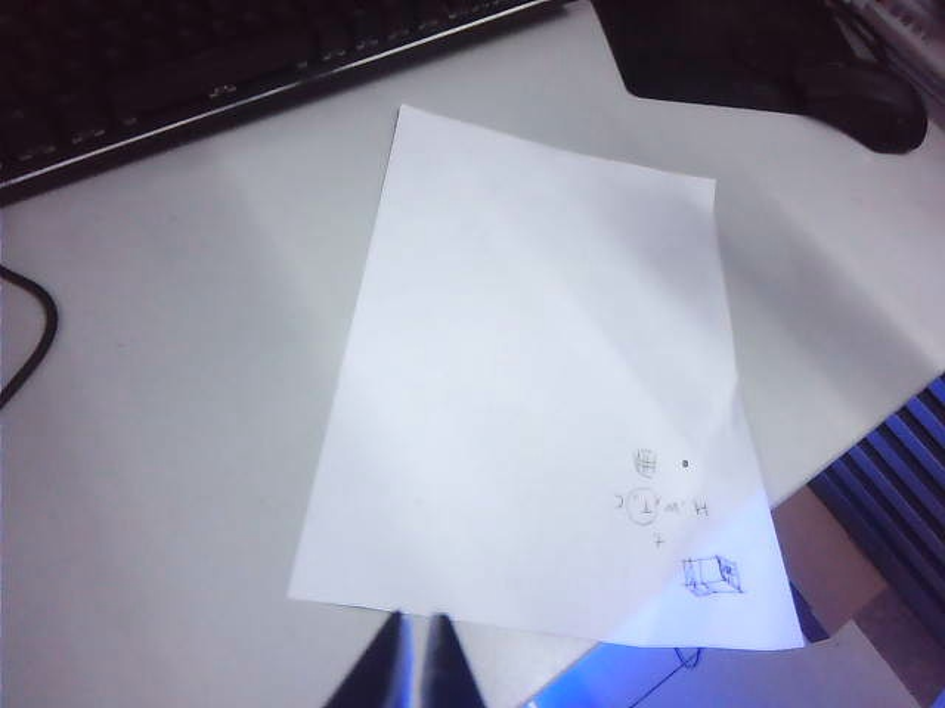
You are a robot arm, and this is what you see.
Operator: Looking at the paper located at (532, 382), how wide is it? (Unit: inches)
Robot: 8.4 inches
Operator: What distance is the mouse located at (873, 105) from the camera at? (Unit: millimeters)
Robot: 506 millimeters
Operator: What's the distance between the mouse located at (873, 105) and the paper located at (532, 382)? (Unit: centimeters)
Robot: 37.7 centimeters
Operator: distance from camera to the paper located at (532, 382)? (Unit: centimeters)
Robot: 33.5 centimeters
